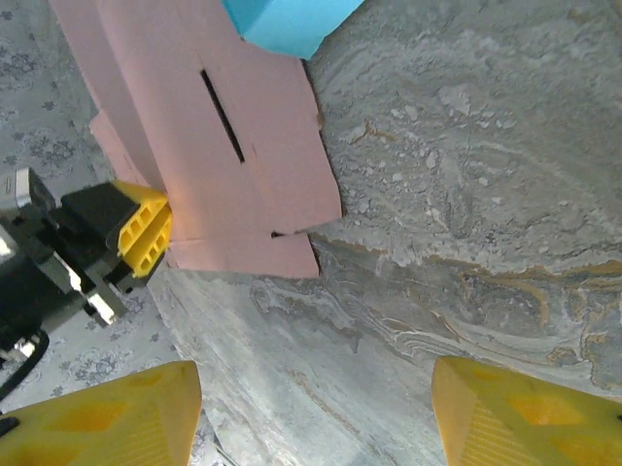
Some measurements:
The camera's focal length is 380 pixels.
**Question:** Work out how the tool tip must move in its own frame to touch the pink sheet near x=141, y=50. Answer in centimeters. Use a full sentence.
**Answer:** The TCP reaches the pink sheet near x=141, y=50 after a tool-frame translation of 11.5 cm to the left, 7.5 cm up and 21.2 cm forward.

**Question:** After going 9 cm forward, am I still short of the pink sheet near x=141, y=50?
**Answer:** Yes.

